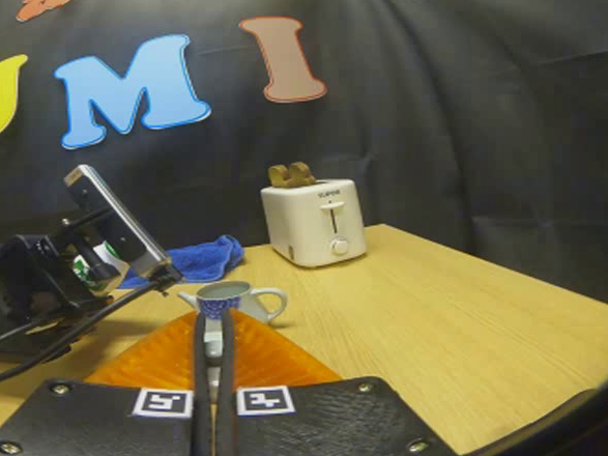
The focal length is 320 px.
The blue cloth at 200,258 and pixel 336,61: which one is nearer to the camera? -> The blue cloth at 200,258
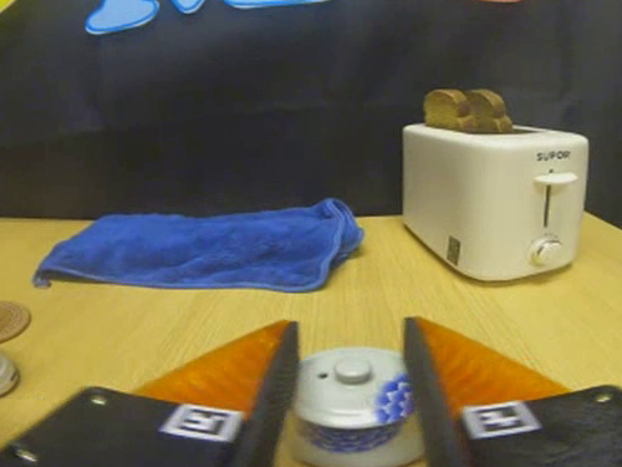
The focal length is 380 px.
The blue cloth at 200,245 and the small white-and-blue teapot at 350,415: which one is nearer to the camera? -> The small white-and-blue teapot
